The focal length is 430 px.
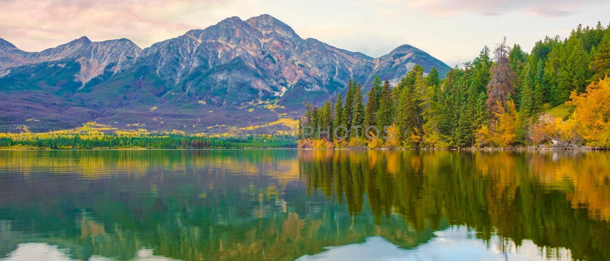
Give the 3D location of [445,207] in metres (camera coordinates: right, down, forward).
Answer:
(7.04, 3.88, 21.72)

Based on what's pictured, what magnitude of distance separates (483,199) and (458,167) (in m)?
25.3

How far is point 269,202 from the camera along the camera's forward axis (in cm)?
2439

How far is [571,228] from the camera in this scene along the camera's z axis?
1644 cm

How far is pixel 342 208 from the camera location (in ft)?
72.8

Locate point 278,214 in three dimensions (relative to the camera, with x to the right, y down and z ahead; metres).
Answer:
(-1.26, 4.05, 20.92)

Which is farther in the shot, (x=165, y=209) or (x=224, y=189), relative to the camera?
(x=224, y=189)

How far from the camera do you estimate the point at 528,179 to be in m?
33.6

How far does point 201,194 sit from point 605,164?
44365 millimetres

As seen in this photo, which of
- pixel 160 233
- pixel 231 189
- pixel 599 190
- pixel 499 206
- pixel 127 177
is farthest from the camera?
pixel 127 177

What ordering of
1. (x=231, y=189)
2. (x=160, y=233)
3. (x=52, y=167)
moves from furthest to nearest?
(x=52, y=167) > (x=231, y=189) > (x=160, y=233)

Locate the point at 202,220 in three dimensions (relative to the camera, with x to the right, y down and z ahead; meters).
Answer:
(-4.61, 4.06, 19.39)

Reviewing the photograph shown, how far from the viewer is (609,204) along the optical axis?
21.1 m

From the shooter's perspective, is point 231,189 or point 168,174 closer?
point 231,189

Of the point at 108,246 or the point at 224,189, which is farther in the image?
the point at 224,189

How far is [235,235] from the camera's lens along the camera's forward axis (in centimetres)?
1658

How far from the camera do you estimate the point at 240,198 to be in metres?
26.4

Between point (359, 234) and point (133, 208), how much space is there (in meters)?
12.7

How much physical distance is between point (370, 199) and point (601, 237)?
11.8 metres

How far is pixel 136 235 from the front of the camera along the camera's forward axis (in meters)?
16.8

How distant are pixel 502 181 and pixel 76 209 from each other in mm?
28401

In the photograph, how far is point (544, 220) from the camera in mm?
17938

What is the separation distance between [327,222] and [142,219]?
851cm
